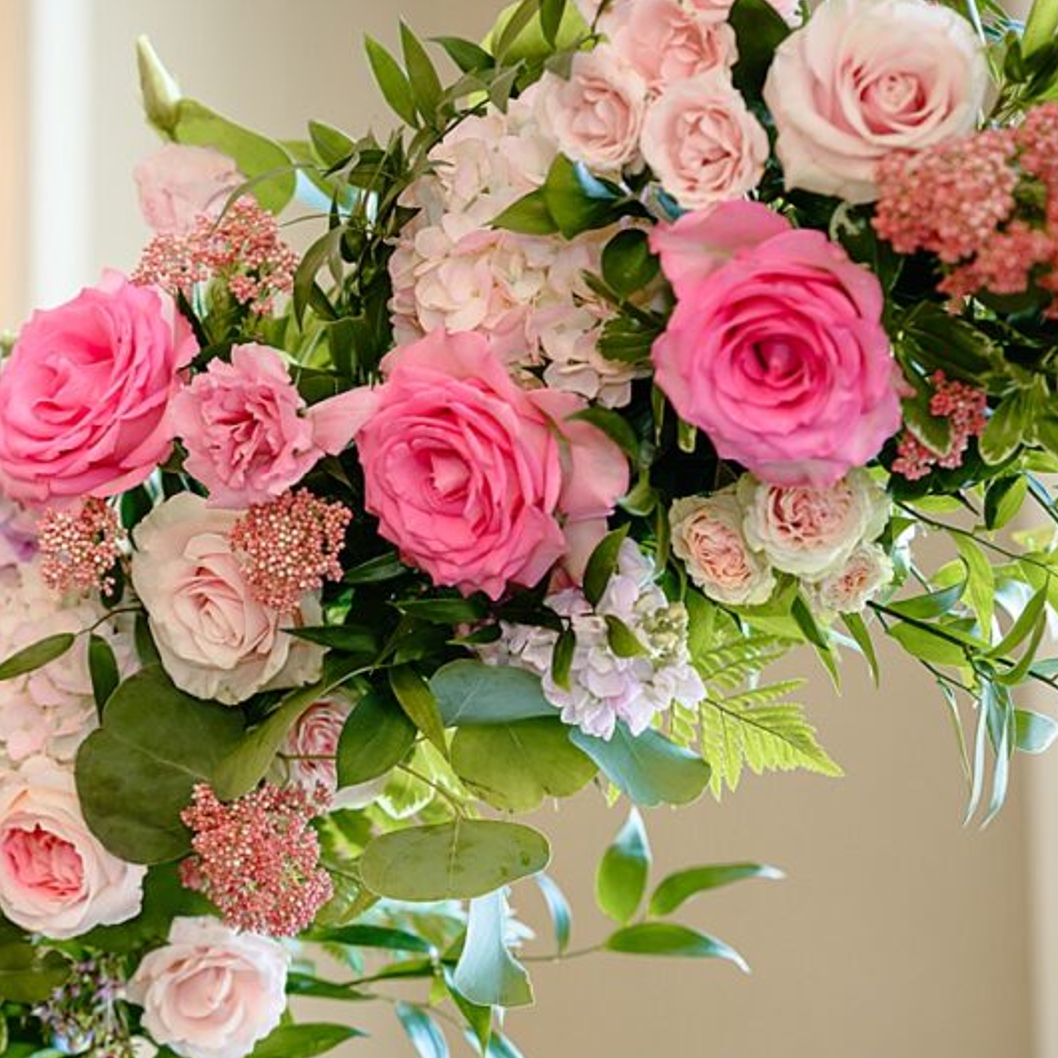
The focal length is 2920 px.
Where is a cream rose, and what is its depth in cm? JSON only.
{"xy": [873, 84], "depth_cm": 87.7}
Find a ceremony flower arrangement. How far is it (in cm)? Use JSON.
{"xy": [298, 683], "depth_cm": 96.1}
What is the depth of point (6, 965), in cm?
98.8
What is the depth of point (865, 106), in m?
0.877
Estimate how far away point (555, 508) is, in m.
0.917
